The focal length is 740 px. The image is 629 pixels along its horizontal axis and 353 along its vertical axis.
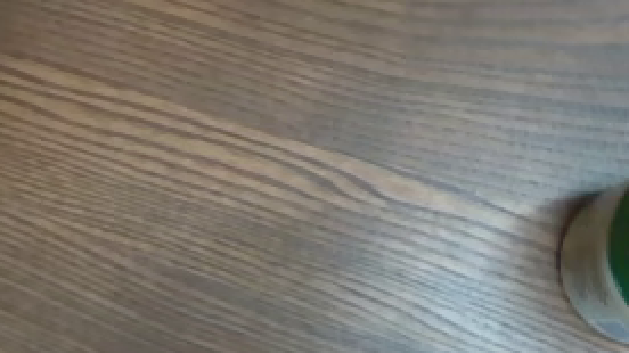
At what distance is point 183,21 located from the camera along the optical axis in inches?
13.75

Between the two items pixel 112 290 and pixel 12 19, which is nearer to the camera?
pixel 112 290

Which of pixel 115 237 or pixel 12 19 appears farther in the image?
pixel 12 19

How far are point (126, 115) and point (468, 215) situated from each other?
0.526 feet

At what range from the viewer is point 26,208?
0.334 meters

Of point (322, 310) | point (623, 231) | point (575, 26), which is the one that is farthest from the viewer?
point (575, 26)

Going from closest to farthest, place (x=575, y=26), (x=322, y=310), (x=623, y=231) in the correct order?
1. (x=623, y=231)
2. (x=322, y=310)
3. (x=575, y=26)

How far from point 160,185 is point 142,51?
65 mm

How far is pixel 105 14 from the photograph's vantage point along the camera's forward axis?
0.352m

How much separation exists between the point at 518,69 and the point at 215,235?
15.3cm

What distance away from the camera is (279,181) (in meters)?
0.332

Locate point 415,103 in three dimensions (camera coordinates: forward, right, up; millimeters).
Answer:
(337, 44, 32)

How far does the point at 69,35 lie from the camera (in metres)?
0.350

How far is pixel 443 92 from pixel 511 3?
5.1 cm

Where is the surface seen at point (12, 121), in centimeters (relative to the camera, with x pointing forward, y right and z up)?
(34.2, -14.2, 2.6)

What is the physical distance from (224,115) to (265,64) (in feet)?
0.097

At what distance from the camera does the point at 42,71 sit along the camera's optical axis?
1.138 feet

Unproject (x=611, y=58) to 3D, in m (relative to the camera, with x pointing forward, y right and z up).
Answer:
(0.338, 0.129, 0.051)

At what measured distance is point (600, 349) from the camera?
1.022 feet

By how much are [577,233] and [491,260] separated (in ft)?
0.131

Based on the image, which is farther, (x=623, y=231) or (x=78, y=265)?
(x=78, y=265)

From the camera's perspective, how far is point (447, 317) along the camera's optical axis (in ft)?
1.039

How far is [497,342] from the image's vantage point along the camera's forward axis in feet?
1.028
